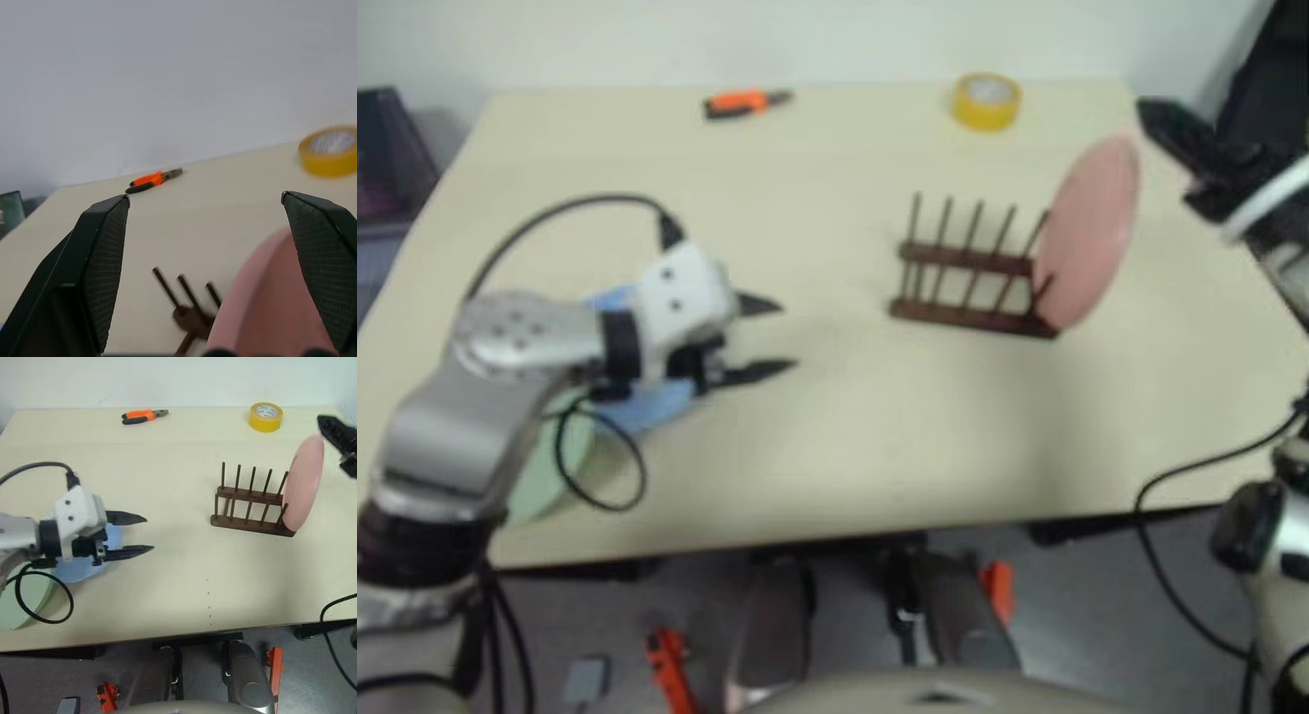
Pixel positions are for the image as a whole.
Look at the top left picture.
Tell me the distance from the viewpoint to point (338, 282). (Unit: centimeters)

around 7.2 centimeters

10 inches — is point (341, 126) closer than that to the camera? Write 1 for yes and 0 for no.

0

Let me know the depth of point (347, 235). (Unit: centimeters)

around 7.0 centimeters

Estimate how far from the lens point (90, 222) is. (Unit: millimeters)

around 75 millimeters

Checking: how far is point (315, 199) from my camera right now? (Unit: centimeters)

around 8.9 centimeters

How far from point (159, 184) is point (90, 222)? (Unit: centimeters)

around 60.5 centimeters

